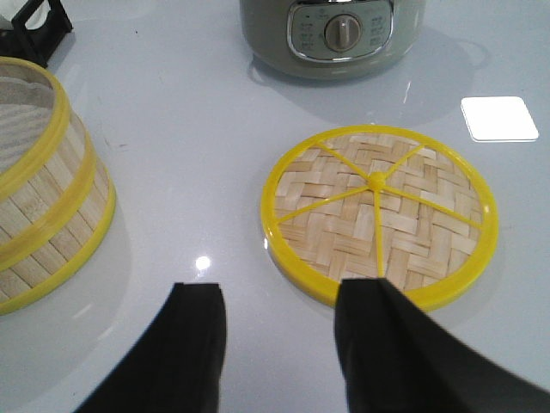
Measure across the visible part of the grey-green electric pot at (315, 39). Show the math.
Physical span ~ 21.2 cm
Edges: (247, 39), (414, 39)
Span in the image = 414 - 247 = 167 px
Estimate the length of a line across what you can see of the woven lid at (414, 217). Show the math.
Physical span ~ 21.2 cm
Edges: (262, 210), (497, 222)
Span in the image = sqrt((497 - 262)**2 + (222 - 210)**2) = 235 px
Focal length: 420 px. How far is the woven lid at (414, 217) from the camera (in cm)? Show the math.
Depth = focal length * physical span / span in the image = 420 * 21.2 / 235 = 37.9 cm
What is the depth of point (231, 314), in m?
0.36
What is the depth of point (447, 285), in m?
0.34
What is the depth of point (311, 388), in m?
0.32
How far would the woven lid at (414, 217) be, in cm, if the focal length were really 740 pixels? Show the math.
Depth = focal length * physical span / span in the image = 740 * 21.2 / 235 = 66.8 cm
